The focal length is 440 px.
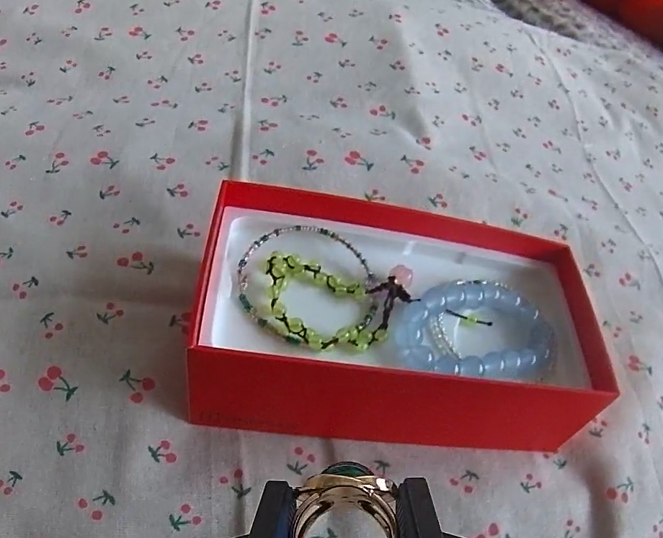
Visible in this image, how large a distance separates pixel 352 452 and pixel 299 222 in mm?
107

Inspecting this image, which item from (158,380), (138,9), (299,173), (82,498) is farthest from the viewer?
(138,9)

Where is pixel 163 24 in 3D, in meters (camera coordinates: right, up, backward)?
(-0.136, 0.205, -0.388)

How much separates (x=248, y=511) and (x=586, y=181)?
371 millimetres

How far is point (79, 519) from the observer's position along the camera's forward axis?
6.69 inches

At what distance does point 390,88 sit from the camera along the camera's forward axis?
39.8 cm

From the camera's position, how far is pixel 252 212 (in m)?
0.244

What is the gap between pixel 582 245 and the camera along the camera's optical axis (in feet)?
1.117

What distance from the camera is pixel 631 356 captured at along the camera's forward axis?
11.18 inches

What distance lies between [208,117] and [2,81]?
0.178 meters

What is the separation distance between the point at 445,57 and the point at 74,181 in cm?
32.2

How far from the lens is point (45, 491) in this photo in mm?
173

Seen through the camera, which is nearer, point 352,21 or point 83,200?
point 83,200

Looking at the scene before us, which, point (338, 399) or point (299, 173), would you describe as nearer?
point (338, 399)

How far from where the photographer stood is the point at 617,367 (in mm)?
277

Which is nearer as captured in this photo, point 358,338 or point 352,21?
point 358,338

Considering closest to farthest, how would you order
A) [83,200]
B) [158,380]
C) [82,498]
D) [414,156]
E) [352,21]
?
[82,498]
[158,380]
[83,200]
[414,156]
[352,21]

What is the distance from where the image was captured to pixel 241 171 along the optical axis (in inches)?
12.36

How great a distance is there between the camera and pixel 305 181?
1.043 feet

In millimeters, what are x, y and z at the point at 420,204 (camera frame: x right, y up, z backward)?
(55, 41, -325)

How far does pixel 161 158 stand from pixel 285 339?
0.166 meters

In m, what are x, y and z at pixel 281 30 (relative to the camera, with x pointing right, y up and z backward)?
(-0.042, 0.200, -0.410)

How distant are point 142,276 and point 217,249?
53mm
